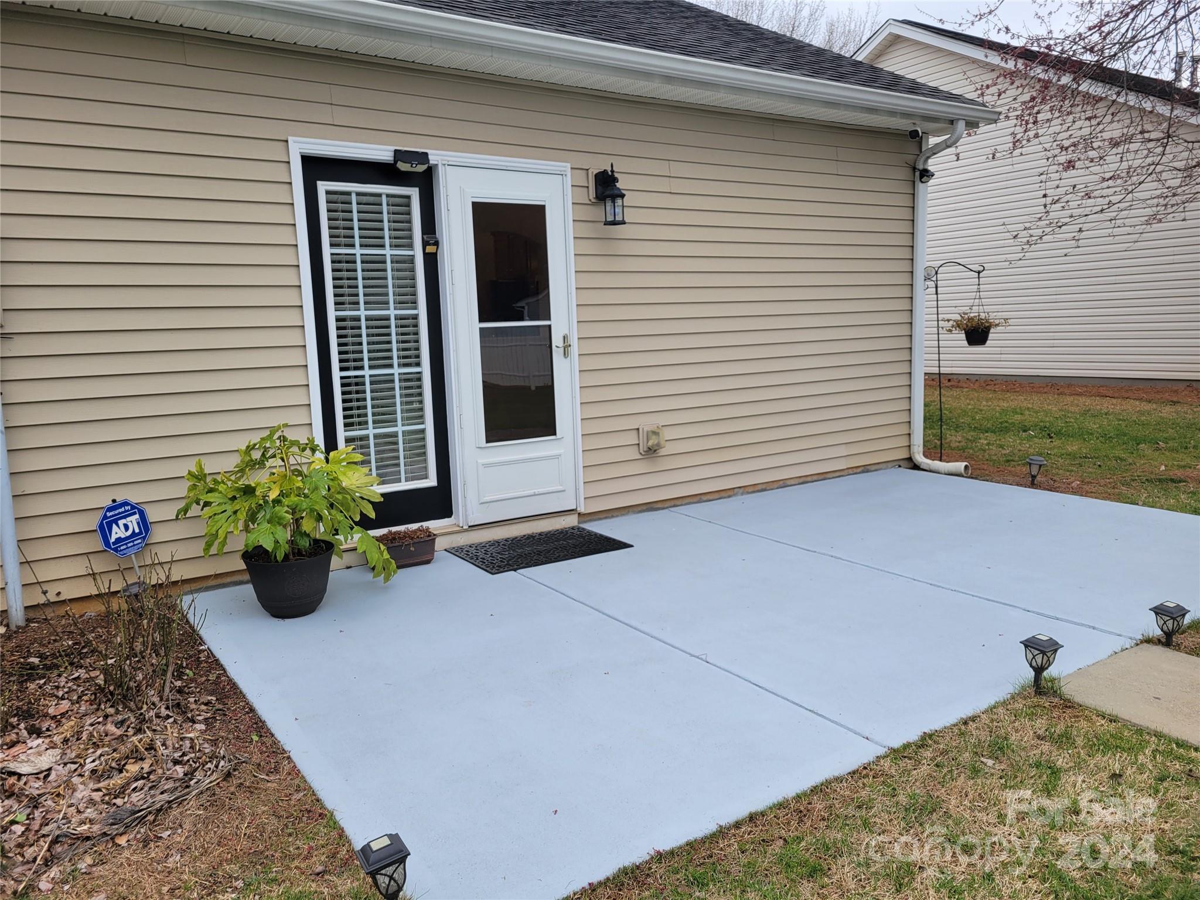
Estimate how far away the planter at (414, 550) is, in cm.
493.1
